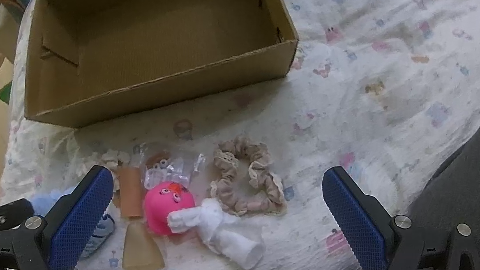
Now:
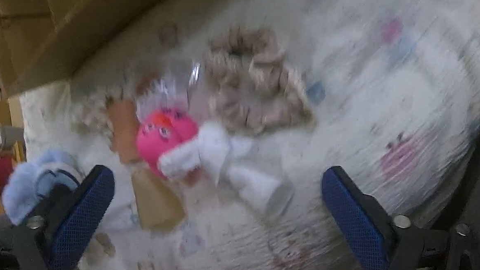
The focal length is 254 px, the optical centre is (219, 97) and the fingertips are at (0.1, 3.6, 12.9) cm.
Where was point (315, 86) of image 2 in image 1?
[288, 189]
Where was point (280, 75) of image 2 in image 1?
[266, 177]
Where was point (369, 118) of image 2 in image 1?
[322, 213]
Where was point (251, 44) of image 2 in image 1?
[250, 154]
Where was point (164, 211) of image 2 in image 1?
[148, 257]
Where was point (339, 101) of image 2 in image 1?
[303, 200]
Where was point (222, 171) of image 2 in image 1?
[215, 231]
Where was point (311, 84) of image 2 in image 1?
[286, 187]
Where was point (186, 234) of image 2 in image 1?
out of view
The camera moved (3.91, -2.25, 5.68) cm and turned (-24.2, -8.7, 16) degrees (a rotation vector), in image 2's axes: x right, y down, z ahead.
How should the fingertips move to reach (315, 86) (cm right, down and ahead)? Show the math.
In image 1: (288, 189)
Lens distortion: too large to triangulate
Estimated depth ≈ 13.1 cm
Right of the camera ≈ 5.3 cm
Down from the camera ≈ -0.6 cm
Offset = (right, down, depth) − fingertips = (5.3, -0.6, 13.1) − (0.1, 3.6, 12.9) = (5.2, -4.2, 0.2) cm
Would closing now pinch that exact spot? no
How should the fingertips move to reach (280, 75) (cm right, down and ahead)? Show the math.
In image 1: (266, 177)
Lens distortion: too large to triangulate
Estimated depth ≈ 13.5 cm
Right of the camera = (x − centre x) × depth ÷ focal length = (280 − 219) × 13.5 ÷ 254 = 3.2 cm
Down from the camera = (y − centre y) × depth ÷ focal length = (75 − 97) × 13.5 ÷ 254 = -1.2 cm
Offset = (right, down, depth) − fingertips = (3.2, -1.2, 13.5) − (0.1, 3.6, 12.9) = (3.1, -4.8, 0.6) cm
Would closing now pinch that exact spot? no
